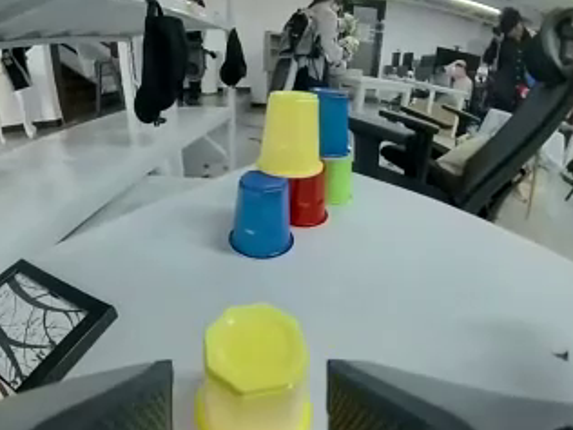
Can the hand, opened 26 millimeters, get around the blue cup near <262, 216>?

No.

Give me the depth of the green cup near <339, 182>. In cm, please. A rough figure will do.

Roughly 37 centimeters.

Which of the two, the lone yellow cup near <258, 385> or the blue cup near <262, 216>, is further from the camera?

The blue cup.

